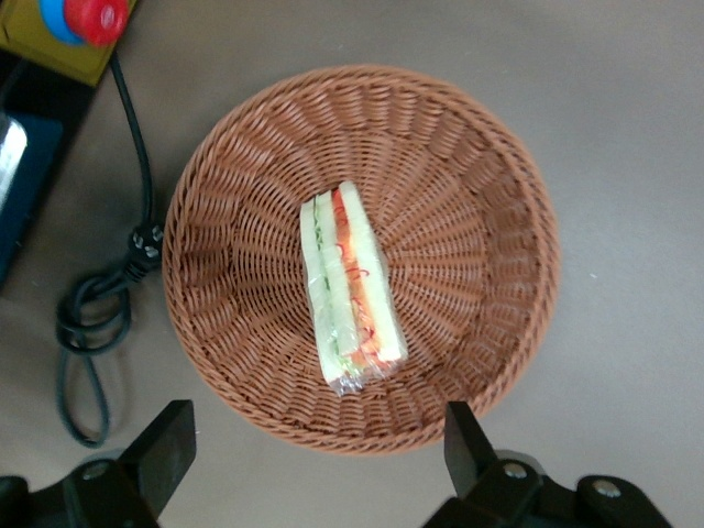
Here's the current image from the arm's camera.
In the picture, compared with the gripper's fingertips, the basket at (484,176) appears higher.
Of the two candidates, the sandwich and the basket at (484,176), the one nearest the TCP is the sandwich.
